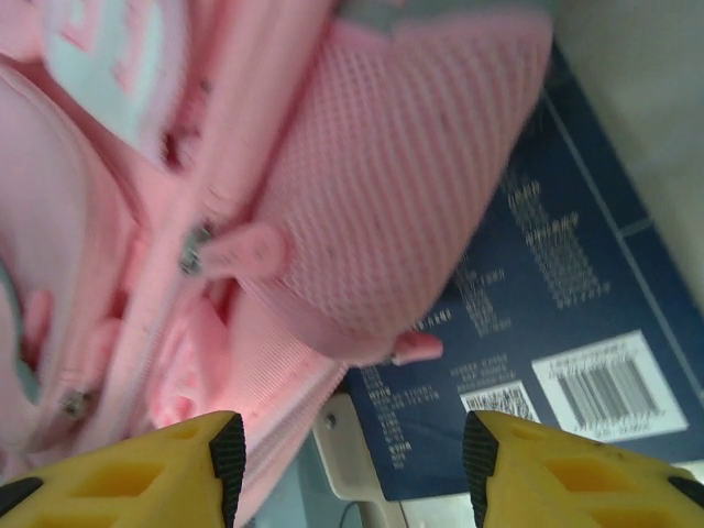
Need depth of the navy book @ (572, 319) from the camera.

About 13.6 cm from the camera.

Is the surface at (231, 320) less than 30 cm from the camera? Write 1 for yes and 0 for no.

1

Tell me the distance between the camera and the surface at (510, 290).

14.4 cm, roughly.

